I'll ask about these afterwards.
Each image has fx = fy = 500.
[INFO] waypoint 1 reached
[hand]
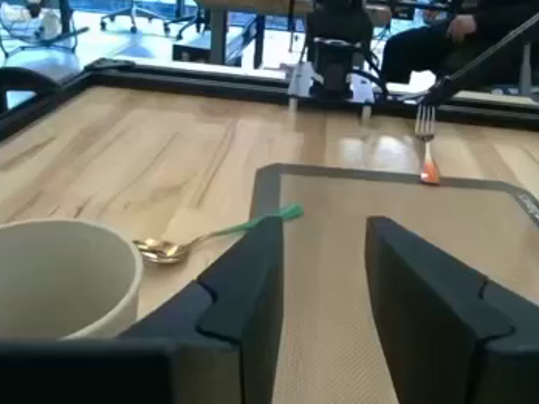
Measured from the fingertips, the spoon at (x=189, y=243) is 12 inches away.
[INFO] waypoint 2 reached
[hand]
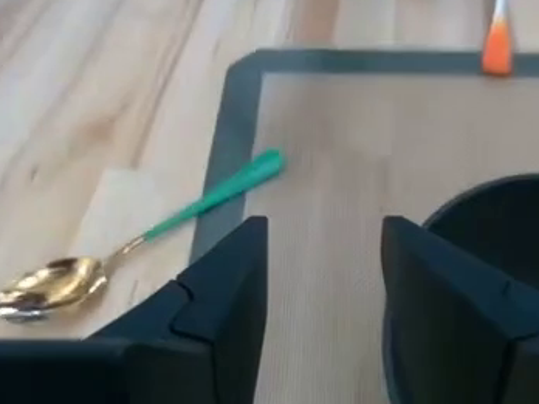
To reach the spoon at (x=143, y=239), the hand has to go left.
